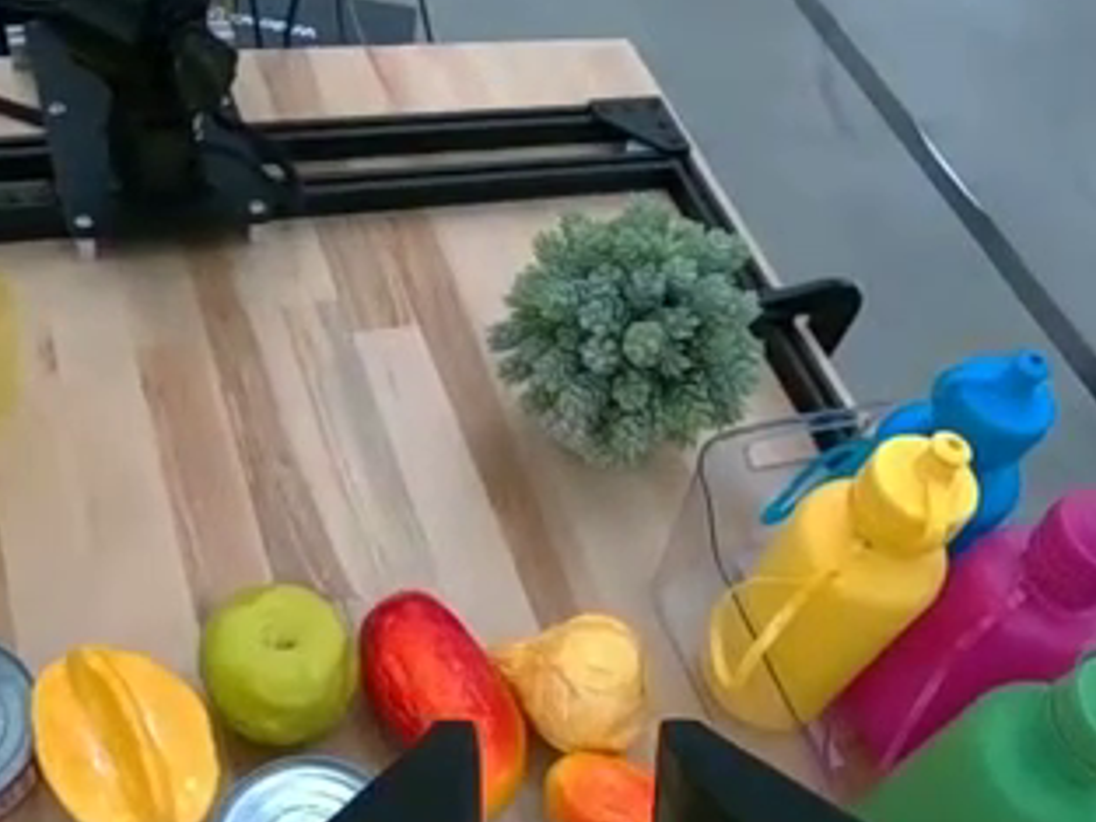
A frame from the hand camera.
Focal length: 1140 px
- In a mirror-image copy of this photo, is the pink bottle located at (1038, 589) to the right or left of the green apple?
(A) right (B) left
- B
- Splitting the picture with one vertical line so the cap located at (915, 498) and the green apple land on different sides, which side gets the cap located at (915, 498): right or left?
(A) right (B) left
- A
- Which way should the wrist camera pan, left or right, to bring the pink bottle located at (1038, 589) to the middle of the image?
(A) left (B) right
- B
